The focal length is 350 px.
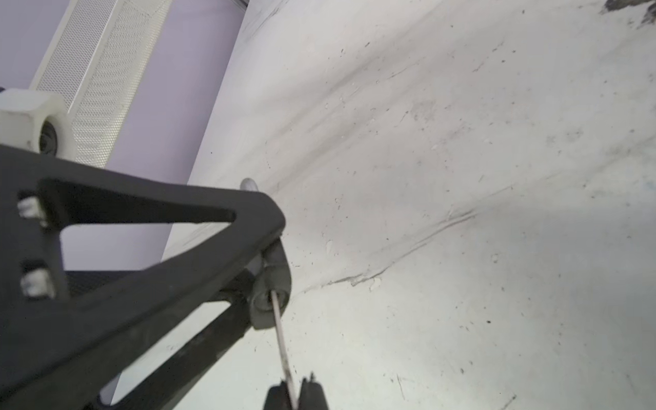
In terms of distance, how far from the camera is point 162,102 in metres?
0.555

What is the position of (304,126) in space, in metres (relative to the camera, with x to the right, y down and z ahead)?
(-0.026, -0.078, 0.367)

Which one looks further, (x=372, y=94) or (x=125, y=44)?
(x=125, y=44)

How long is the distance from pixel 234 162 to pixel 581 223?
37.1cm

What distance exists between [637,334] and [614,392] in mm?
24

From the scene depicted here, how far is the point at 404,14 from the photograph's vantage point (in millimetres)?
320

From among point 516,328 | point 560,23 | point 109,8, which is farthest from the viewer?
point 109,8

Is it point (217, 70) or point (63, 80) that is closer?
point (63, 80)

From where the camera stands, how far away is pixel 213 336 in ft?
0.358

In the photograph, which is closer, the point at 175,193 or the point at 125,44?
the point at 175,193

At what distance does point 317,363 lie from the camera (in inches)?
9.97

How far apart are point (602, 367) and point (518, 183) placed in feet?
0.293

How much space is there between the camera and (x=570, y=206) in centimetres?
18.6

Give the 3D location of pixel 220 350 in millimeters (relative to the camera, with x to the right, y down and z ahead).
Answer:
(-35, 44, 109)

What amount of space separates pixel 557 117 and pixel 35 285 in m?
0.239

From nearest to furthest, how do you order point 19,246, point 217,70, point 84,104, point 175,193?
point 19,246
point 175,193
point 84,104
point 217,70

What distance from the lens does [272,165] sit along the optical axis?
38.4 centimetres

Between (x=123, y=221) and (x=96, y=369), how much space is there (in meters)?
0.044

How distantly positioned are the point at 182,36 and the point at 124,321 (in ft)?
2.084

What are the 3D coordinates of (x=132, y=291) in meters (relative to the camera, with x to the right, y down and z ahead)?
(-0.040, 0.017, 0.067)

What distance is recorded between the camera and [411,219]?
0.243 meters

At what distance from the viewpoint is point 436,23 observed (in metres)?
0.291

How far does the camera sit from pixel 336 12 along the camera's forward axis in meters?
0.403
